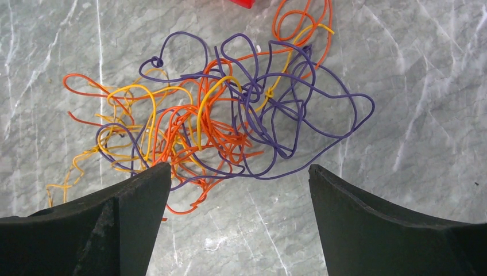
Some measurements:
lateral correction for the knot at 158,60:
left
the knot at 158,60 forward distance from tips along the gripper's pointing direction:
10 centimetres
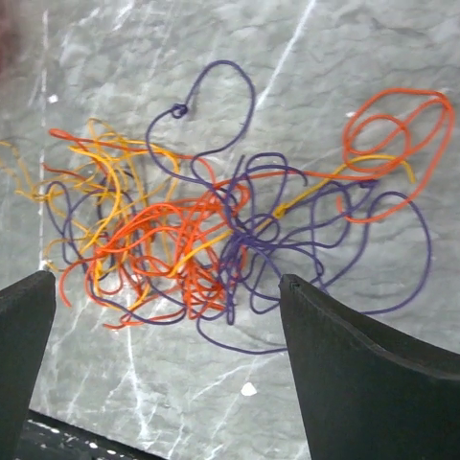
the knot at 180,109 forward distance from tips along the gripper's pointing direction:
14 centimetres
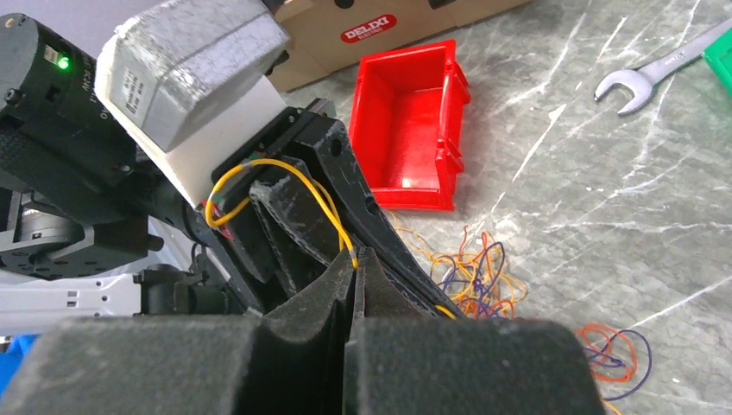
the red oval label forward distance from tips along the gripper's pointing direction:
40 centimetres
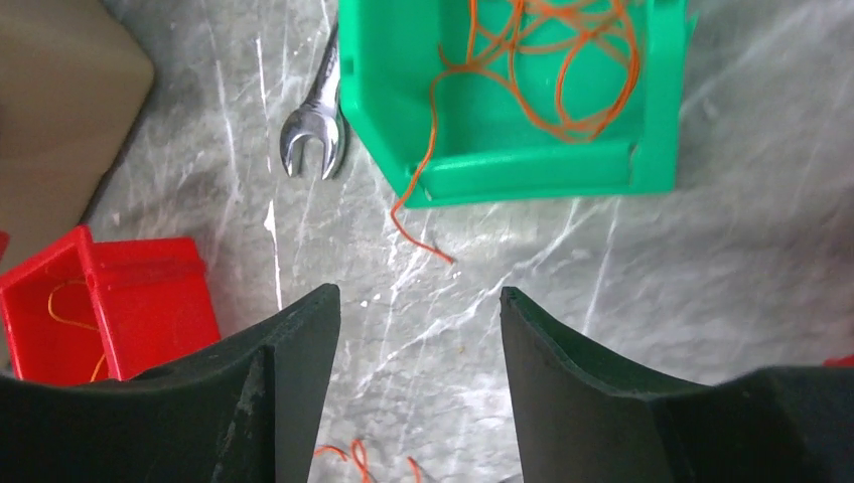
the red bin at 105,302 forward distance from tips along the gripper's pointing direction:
5 centimetres
